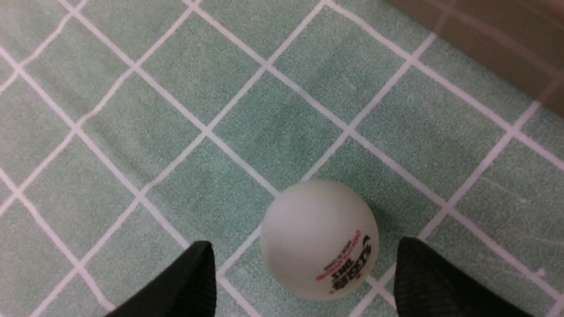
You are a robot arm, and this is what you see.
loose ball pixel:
(317, 240)
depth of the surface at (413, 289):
10.2 cm
